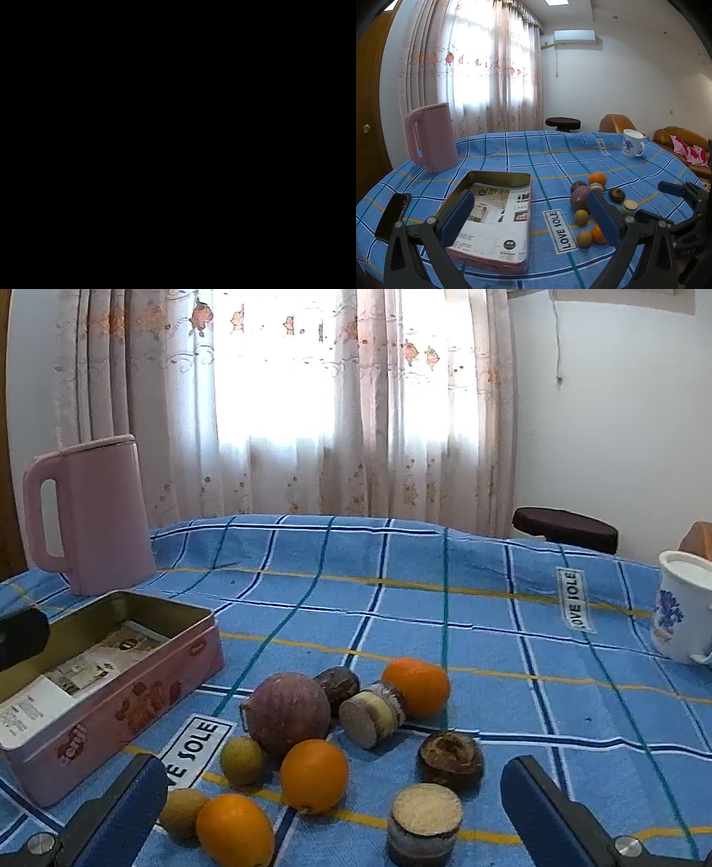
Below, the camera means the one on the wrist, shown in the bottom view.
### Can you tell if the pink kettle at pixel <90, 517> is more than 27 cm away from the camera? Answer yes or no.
yes

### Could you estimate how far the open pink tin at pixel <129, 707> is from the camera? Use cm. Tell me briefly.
About 22.6 cm from the camera.

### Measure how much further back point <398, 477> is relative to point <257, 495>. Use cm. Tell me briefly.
Point <398, 477> sits 40.3 cm further back.

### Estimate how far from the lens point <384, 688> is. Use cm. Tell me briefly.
Depth: 24.2 cm.

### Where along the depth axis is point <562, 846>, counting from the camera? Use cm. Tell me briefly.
Its depth is about 6.3 cm.

